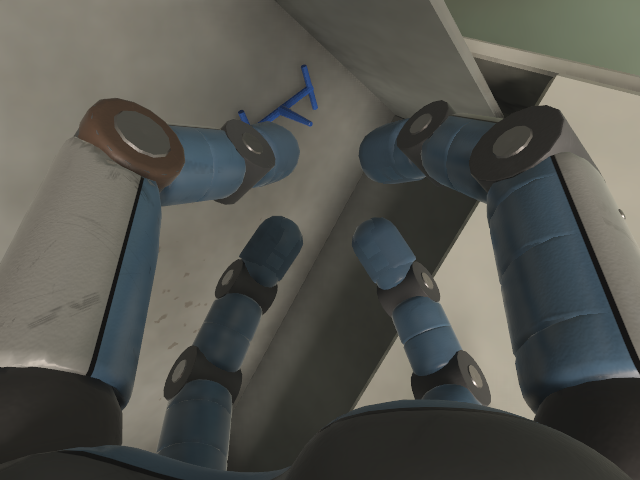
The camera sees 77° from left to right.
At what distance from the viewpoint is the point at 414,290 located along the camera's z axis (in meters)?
0.17

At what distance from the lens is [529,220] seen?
0.07 meters

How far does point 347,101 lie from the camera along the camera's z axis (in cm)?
38.3

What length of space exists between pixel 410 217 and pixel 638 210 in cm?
22.2

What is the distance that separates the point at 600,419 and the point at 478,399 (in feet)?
0.34

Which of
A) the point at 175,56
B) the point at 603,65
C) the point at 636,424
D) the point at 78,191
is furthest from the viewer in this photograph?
the point at 603,65

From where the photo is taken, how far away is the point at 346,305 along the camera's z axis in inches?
17.43

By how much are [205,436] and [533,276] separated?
0.364 ft

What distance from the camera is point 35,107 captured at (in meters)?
0.22

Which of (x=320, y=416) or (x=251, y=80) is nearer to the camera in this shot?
(x=251, y=80)

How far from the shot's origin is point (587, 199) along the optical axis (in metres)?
0.07

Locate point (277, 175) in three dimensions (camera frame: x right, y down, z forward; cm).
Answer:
(-1.5, -2.3, 14.4)

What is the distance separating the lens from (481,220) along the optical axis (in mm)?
246

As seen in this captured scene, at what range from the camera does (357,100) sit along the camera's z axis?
15.43 inches

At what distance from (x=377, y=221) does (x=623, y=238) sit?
11.3cm

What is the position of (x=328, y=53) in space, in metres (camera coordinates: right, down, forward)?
(0.007, -0.156, 0.339)

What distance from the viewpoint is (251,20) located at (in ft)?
0.91

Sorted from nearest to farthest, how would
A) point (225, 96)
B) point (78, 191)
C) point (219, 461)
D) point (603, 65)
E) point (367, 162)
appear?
point (78, 191), point (219, 461), point (367, 162), point (225, 96), point (603, 65)

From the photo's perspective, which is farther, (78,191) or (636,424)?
(78,191)

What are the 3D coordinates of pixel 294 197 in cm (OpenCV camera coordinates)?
(-2.5, -4.2, 39.7)

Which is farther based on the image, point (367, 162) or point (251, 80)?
point (251, 80)

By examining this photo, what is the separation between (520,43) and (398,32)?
2.511 ft

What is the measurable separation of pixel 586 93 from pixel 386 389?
0.21m
